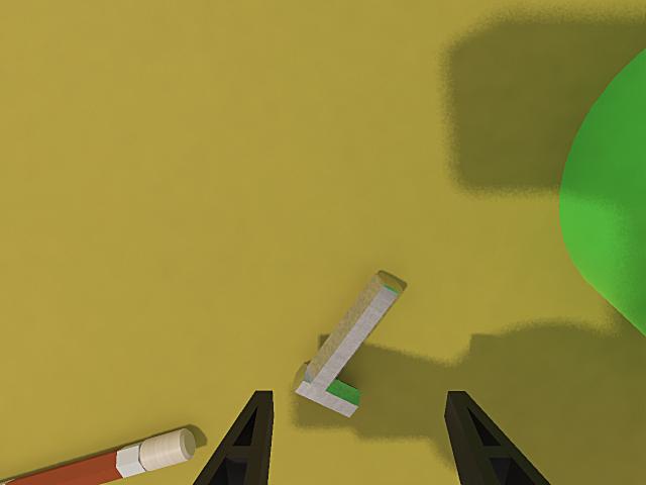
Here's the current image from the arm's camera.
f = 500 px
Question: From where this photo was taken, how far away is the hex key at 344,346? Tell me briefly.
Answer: Along the camera's viewing axis, the hex key at 344,346 is 0.135 metres out.

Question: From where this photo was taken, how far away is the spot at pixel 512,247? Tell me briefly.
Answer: Along the camera's viewing axis, the spot at pixel 512,247 is 0.134 metres out.

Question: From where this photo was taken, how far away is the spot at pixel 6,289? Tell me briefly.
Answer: Along the camera's viewing axis, the spot at pixel 6,289 is 0.135 metres out.

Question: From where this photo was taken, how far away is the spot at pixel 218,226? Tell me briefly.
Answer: Along the camera's viewing axis, the spot at pixel 218,226 is 0.129 metres out.

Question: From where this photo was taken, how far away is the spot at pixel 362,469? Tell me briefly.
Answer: Along the camera's viewing axis, the spot at pixel 362,469 is 0.165 metres out.

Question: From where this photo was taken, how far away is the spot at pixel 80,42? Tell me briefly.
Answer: Along the camera's viewing axis, the spot at pixel 80,42 is 0.111 metres out.

